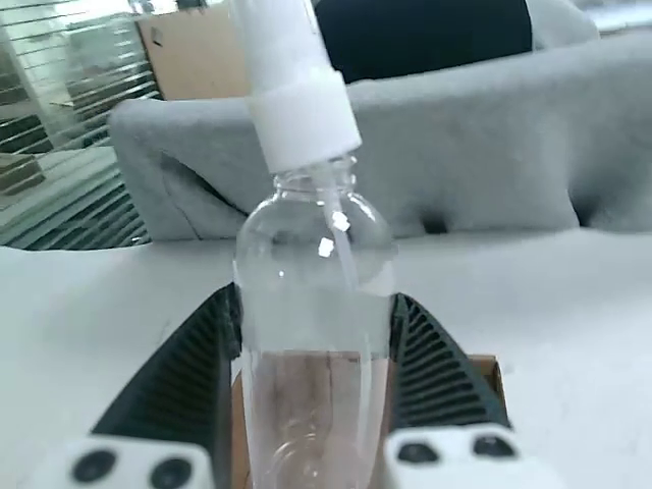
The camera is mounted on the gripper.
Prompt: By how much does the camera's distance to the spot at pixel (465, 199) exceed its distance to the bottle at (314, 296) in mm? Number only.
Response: 299

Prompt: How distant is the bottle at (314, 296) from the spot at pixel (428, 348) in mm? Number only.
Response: 32

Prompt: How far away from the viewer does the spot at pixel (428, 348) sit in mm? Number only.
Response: 108

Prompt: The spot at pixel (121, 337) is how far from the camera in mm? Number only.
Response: 448

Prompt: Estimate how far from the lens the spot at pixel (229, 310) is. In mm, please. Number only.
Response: 124

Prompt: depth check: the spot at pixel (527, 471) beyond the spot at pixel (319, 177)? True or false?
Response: false

